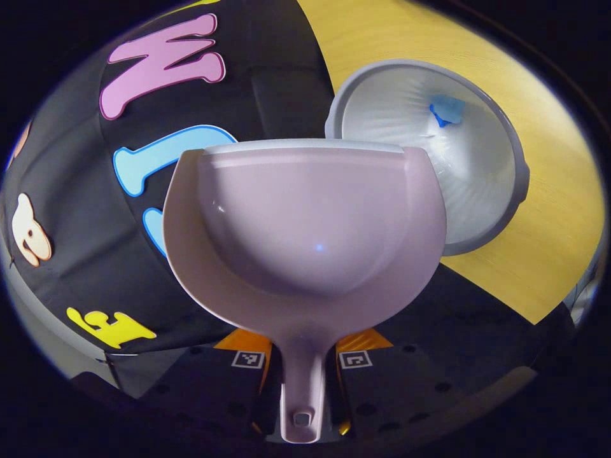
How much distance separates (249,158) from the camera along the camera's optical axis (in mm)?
142

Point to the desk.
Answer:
[557,210]

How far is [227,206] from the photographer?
14.9 centimetres

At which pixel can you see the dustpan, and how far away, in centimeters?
(302,222), 14.8 centimeters

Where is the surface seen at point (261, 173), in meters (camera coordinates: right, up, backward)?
(-0.033, 0.047, -0.144)

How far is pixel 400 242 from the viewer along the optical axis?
0.143 metres

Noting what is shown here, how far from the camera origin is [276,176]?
0.144 m

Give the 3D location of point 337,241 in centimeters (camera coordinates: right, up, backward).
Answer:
(2.3, -1.0, -14.8)

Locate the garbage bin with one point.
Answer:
(468, 165)

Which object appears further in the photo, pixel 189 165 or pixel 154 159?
pixel 154 159

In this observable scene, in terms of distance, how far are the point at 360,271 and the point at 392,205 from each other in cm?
6.3

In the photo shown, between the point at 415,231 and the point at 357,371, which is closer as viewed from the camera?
the point at 357,371

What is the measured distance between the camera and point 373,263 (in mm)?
146

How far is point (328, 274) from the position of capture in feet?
0.476

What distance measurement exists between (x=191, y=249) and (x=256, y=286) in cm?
5.8

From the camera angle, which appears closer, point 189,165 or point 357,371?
point 357,371

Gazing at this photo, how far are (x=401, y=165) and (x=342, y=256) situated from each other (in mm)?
95

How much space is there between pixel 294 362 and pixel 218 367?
0.143 feet

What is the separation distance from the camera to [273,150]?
14.0 cm

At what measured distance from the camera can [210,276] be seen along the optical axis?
0.128m
